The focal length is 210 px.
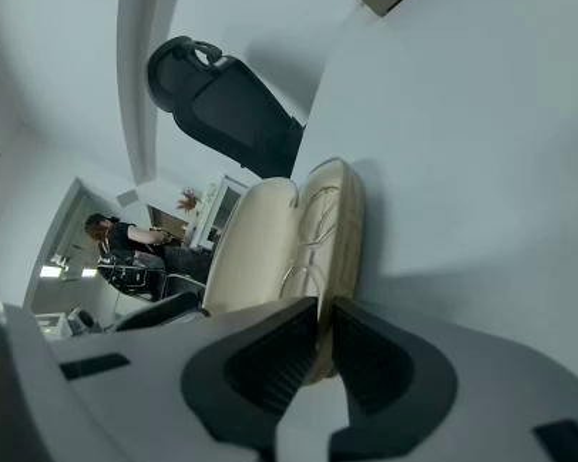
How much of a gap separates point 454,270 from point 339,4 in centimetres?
79.8

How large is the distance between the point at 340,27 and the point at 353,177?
676 mm

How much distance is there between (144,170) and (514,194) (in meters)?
2.50

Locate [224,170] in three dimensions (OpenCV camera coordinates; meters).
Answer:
(-0.511, -0.453, 1.623)

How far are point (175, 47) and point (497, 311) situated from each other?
2.627 ft

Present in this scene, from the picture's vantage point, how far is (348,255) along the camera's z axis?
124 millimetres

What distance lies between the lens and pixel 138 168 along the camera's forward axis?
179.4cm

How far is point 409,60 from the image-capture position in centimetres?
14.7

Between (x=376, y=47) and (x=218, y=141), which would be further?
(x=218, y=141)

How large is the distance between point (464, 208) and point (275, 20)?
0.85m

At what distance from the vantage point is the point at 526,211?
0.06 meters

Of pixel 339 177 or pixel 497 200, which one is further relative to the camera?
pixel 339 177

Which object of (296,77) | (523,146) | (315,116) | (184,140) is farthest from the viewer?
(184,140)

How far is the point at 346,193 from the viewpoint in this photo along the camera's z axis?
128 millimetres

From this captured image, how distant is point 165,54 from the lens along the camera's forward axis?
0.45 meters

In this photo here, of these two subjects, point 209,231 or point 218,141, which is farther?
point 209,231

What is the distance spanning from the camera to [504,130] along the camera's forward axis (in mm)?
65

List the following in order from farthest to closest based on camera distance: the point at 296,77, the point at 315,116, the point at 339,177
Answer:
the point at 296,77 > the point at 315,116 > the point at 339,177

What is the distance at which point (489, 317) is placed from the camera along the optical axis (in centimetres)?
6.0

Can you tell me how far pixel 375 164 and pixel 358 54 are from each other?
25.9 cm

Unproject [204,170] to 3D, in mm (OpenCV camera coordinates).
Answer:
(-702, -471, 1696)

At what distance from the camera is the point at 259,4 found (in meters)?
0.49

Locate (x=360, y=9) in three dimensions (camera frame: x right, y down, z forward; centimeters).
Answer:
(17.0, -59.8, 37.5)
